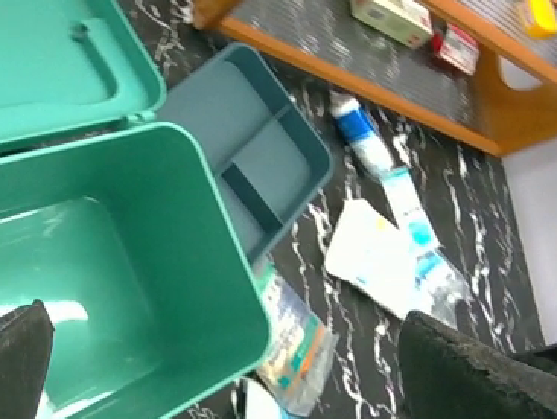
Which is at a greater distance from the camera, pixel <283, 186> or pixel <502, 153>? pixel <502, 153>
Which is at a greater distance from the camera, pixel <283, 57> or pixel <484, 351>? pixel <283, 57>
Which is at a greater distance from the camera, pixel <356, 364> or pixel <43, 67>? pixel <356, 364>
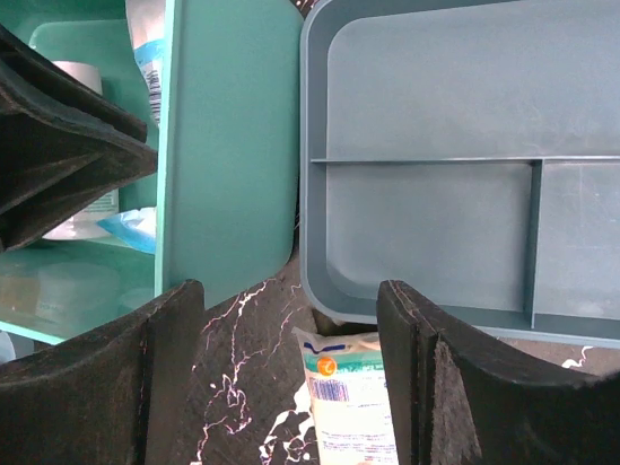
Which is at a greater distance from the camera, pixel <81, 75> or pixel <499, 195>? pixel <81, 75>
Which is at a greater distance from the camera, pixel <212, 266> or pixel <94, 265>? pixel <94, 265>
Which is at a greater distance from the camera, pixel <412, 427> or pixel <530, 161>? pixel <530, 161>
